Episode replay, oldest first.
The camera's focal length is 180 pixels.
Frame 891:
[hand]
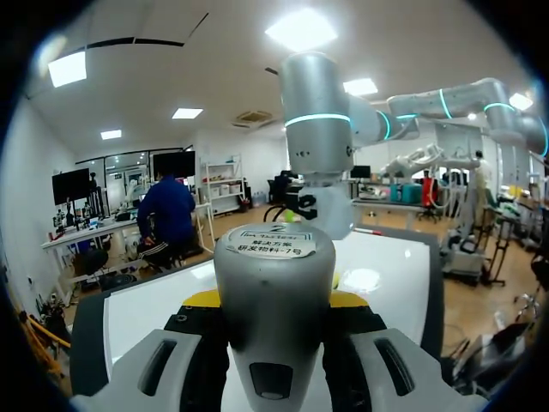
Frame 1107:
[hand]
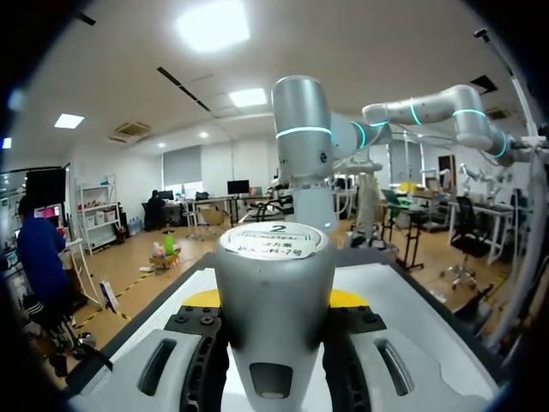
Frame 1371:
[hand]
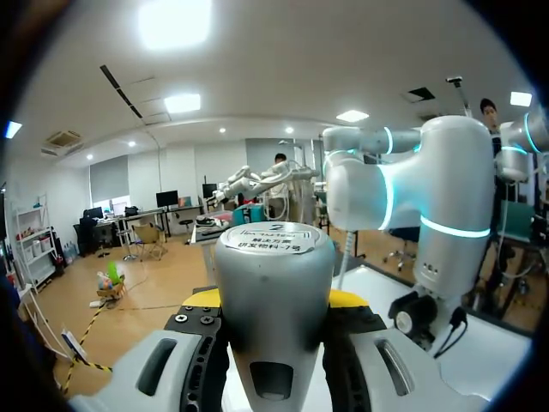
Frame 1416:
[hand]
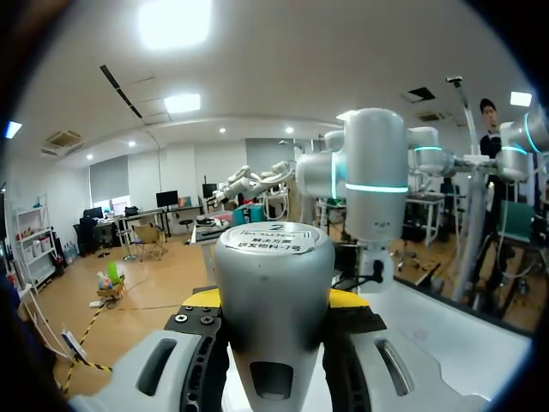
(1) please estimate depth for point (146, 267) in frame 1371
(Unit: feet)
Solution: From the lens, point (146, 267) in frame 1371 is about 7.8 ft away.
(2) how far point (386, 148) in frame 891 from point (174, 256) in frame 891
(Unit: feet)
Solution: As the crow flies, point (386, 148) in frame 891 to point (174, 256) in frame 891 is 17.4 ft.
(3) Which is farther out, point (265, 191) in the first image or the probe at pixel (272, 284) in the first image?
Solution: Of point (265, 191) in the first image and the probe at pixel (272, 284) in the first image, the one farther from the camera is point (265, 191) in the first image.
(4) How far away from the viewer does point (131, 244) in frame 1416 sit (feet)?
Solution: Relative to the camera, point (131, 244) in frame 1416 sits at a depth of 11.7 ft.
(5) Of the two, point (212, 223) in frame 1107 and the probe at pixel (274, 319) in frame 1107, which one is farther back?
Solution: Given point (212, 223) in frame 1107 and the probe at pixel (274, 319) in frame 1107, the farther one from the lens is point (212, 223) in frame 1107.
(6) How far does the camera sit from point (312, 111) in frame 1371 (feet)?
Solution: In camera coordinates, point (312, 111) in frame 1371 has a depth of 11.4 ft.
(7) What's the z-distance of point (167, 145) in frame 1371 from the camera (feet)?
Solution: The distance between the lens and point (167, 145) in frame 1371 is 13.1 ft.
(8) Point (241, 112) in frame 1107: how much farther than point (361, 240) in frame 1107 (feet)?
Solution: The additional distance from the camera to point (241, 112) in frame 1107, beyond point (361, 240) in frame 1107, is 4.1 ft.
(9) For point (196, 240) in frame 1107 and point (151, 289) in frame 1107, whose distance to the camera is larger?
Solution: Checking point (196, 240) in frame 1107 against point (151, 289) in frame 1107, the farther from the camera turns out to be point (196, 240) in frame 1107.
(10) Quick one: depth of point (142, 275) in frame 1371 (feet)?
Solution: Measured from the camera, point (142, 275) in frame 1371 is 6.8 ft away.
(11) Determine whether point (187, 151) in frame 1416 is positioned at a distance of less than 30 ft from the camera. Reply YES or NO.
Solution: YES
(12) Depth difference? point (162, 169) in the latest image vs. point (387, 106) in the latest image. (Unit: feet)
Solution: The camera's distance to point (162, 169) in the latest image is greater than its distance to point (387, 106) in the latest image by 4.2 ft.
